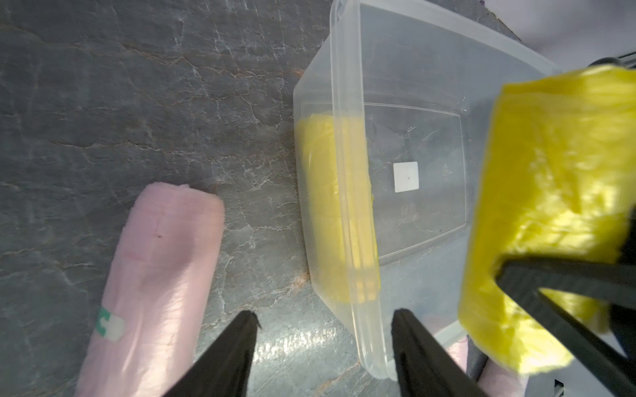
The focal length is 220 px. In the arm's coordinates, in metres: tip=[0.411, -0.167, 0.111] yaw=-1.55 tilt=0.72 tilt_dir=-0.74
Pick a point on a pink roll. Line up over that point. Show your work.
Pink roll: pixel (140, 356)
Going straight down, the gripper lands at: (257, 267)
Error right in the picture ≈ -0.066 m
Error up in the picture ≈ -0.019 m
Picture right, in the arm's axes = (cos(yaw), sin(yaw)) = (cos(-1.55), sin(-1.55)) = (0.021, -1.000)
Picture up, in the arm's axes = (-sin(yaw), cos(yaw)) = (1.000, 0.021)
Move = error right * picture right + error up * picture up = -0.066 * (0.021, -1.000) + (-0.019) * (1.000, 0.021) = (-0.020, 0.066) m
Target = tip + move = (0.411, -0.167) + (-0.020, 0.066) = (0.391, -0.101) m
Length of the move = sqrt((-0.020)^2 + 0.066^2) = 0.069 m
Already lined up (within 0.02 m)? 0.069 >= 0.02, so no
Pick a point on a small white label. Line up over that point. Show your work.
Small white label: pixel (405, 170)
Going straight down, the gripper lands at: (257, 267)
Error right in the picture ≈ 0.167 m
Error up in the picture ≈ 0.083 m
Picture right, in the arm's axes = (cos(yaw), sin(yaw)) = (cos(-1.55), sin(-1.55)) = (0.021, -1.000)
Picture up, in the arm's axes = (-sin(yaw), cos(yaw)) = (1.000, 0.021)
Move = error right * picture right + error up * picture up = 0.167 * (0.021, -1.000) + 0.083 * (1.000, 0.021) = (0.087, -0.165) m
Target = tip + move = (0.411, -0.167) + (0.087, -0.165) = (0.498, -0.332) m
Length of the move = sqrt(0.087^2 + (-0.165)^2) = 0.187 m
Already lined up (within 0.02 m)? 0.187 >= 0.02, so no
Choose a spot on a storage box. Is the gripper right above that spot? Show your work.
Storage box: pixel (396, 106)
Going straight down, the gripper lands at: (257, 267)
Error right in the picture ≈ 0.152 m
Error up in the picture ≈ 0.148 m
Picture right, in the arm's axes = (cos(yaw), sin(yaw)) = (cos(-1.55), sin(-1.55)) = (0.021, -1.000)
Picture up, in the arm's axes = (-sin(yaw), cos(yaw)) = (1.000, 0.021)
Move = error right * picture right + error up * picture up = 0.152 * (0.021, -1.000) + 0.148 * (1.000, 0.021) = (0.151, -0.149) m
Target = tip + move = (0.411, -0.167) + (0.151, -0.149) = (0.562, -0.316) m
Length of the move = sqrt(0.151^2 + (-0.149)^2) = 0.212 m
Lined up (within 0.02 m)? 0.212 >= 0.02, so no
